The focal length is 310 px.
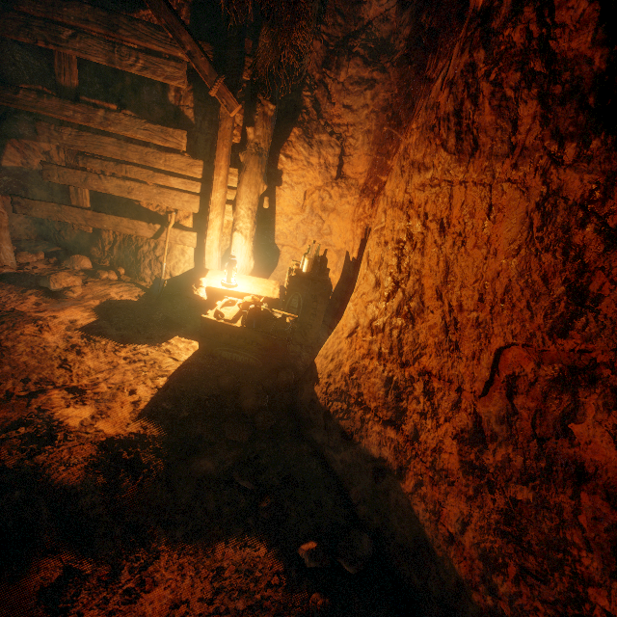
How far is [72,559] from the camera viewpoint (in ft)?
6.42

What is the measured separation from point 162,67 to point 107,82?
3.36 feet

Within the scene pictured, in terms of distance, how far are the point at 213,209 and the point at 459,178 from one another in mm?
3428

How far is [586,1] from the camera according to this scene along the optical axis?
111 cm

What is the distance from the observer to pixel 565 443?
125 cm

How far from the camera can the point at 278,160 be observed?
461 centimetres

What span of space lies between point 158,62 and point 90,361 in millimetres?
3567

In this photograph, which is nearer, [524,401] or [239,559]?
[524,401]

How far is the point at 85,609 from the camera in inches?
71.6

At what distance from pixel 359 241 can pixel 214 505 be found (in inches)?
140

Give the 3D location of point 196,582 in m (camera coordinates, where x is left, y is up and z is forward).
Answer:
(0.74, -1.81, 2.03)

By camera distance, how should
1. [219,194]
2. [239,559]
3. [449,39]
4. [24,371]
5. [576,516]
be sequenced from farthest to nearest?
[219,194] → [24,371] → [449,39] → [239,559] → [576,516]

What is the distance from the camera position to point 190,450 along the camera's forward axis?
2.69 metres

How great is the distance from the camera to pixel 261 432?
3039 mm

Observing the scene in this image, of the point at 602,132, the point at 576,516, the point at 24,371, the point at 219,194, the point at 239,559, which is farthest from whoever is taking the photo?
the point at 219,194

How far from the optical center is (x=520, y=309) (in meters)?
1.38

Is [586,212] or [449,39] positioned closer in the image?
[586,212]

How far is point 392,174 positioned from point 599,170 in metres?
1.86

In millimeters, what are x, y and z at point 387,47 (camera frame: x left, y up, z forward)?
(-1049, 3480, 4117)

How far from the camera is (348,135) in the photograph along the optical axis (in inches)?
177

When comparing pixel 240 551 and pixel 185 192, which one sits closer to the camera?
pixel 240 551

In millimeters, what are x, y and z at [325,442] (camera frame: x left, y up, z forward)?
(-164, -1305, 2994)

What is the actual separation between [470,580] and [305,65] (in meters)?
5.10
